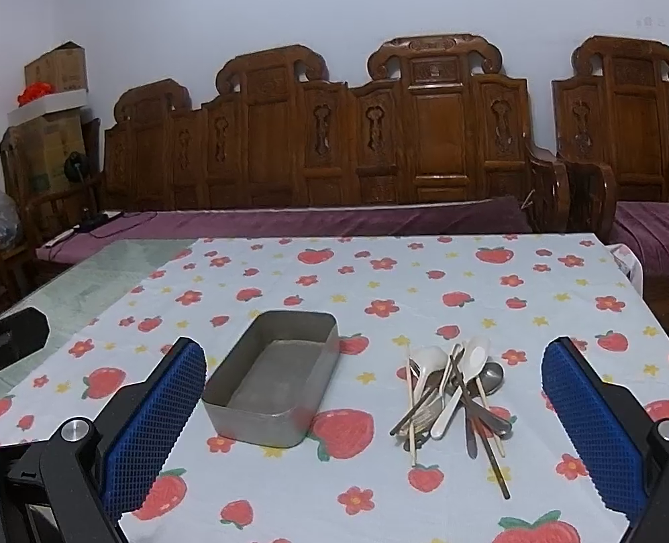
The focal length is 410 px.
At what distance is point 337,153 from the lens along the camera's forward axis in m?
1.590

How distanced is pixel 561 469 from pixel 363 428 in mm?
222

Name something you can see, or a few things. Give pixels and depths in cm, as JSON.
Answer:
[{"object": "table", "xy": [311, 534], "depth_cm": 32.8}, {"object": "empty rectangular metal tin", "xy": [275, 388], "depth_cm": 52.7}]

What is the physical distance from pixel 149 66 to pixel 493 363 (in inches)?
81.44

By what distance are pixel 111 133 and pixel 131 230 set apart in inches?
27.93

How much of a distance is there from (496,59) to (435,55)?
23.6 cm

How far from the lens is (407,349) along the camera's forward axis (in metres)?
0.570

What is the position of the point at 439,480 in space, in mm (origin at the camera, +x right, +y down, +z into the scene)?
(98, 211, 365)

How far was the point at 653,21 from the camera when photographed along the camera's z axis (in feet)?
3.384

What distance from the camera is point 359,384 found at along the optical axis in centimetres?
51.9

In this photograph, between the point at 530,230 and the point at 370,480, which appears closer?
the point at 370,480

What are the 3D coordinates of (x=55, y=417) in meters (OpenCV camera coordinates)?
(-0.413, 0.225, 0.479)

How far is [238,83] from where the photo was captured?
1.655 m

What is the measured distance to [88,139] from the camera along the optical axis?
6.589 ft

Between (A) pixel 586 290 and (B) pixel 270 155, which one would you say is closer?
(A) pixel 586 290

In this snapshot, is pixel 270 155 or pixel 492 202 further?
pixel 270 155

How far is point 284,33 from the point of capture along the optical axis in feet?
5.031

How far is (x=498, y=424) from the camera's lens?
1.307 ft
